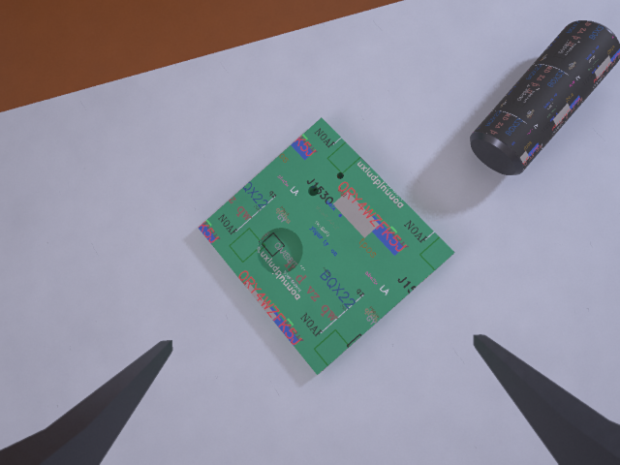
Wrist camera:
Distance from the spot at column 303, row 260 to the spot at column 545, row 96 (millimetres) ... 242 millimeters
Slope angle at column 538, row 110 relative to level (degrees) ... 11 deg
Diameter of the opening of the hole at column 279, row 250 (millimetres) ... 43 millimeters
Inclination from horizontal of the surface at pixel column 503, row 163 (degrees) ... 90 deg
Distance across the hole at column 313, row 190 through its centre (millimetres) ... 10 millimeters
